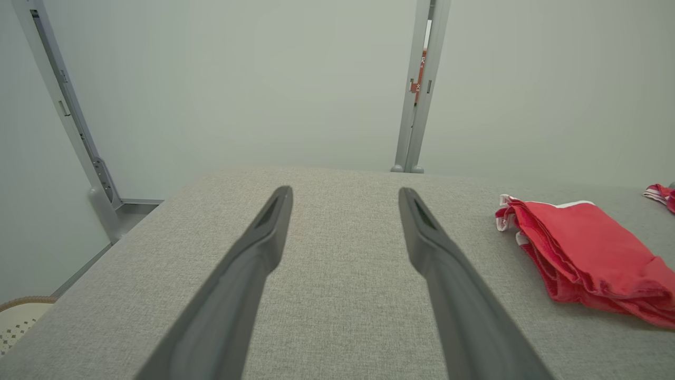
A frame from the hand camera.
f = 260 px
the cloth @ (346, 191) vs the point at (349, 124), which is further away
The point at (349, 124).
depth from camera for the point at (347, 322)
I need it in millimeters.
228 millimeters.
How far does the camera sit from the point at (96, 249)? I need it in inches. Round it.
26 inches.
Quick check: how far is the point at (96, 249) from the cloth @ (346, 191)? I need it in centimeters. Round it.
71 centimeters.
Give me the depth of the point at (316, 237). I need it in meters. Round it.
0.32 meters.
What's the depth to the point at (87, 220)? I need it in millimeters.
624 millimeters.
